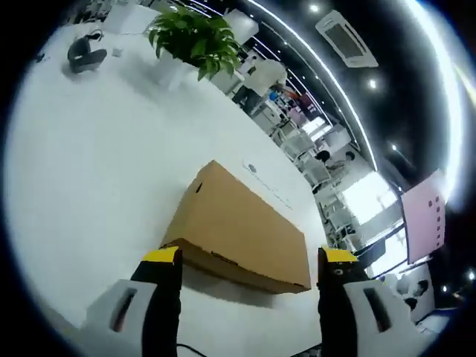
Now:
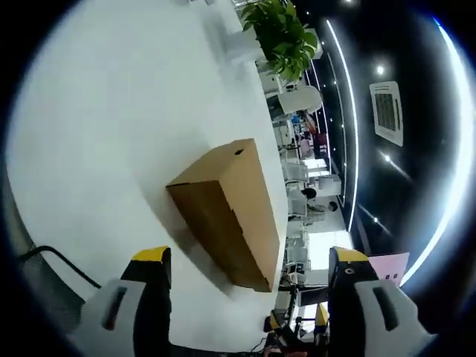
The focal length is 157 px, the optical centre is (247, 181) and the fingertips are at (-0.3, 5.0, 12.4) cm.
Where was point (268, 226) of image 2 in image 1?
[278, 228]
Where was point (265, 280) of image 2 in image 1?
[296, 284]
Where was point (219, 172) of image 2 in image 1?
[184, 222]
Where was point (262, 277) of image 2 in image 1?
[292, 284]
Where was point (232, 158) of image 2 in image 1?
[195, 198]
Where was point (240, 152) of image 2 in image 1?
[199, 188]
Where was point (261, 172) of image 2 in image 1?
[240, 184]
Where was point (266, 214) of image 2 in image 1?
[270, 218]
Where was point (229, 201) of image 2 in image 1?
[204, 247]
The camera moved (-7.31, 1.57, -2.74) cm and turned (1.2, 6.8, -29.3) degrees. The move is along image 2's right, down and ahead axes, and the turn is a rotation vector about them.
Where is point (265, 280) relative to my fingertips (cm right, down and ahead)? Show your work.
In image 1: (296, 284)
Lens distortion: too large to triangulate
Depth ≈ 25.8 cm
Right of the camera ≈ 3.6 cm
Down from the camera ≈ 19.0 cm
From the fingertips = (right, down, depth) - fingertips = (3.6, 19.0, 25.8) - (-0.3, 5.0, 12.4) = (3.9, 14.0, 13.4) cm
Would closing now pinch that exact spot? no
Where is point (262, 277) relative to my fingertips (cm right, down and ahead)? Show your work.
In image 1: (292, 284)
Lens distortion: too large to triangulate
Depth ≈ 25.1 cm
Right of the camera ≈ 2.9 cm
Down from the camera ≈ 17.9 cm
From the fingertips = (right, down, depth) - fingertips = (2.9, 17.9, 25.1) - (-0.3, 5.0, 12.4) = (3.2, 12.9, 12.7) cm
Would closing now pinch that exact spot? no
